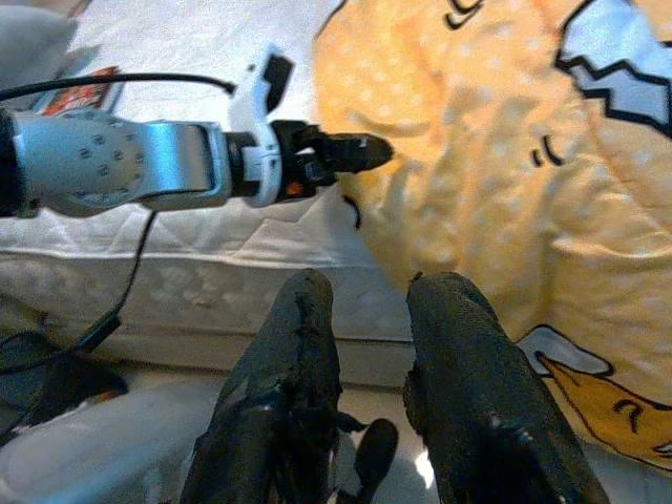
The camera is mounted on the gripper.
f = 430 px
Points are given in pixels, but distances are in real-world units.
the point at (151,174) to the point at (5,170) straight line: 2.8 inches
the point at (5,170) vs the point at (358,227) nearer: The point at (5,170)
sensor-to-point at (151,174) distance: 10.2 inches
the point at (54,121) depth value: 9.1 inches
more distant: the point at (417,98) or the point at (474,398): The point at (417,98)
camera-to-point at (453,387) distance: 2.6 inches
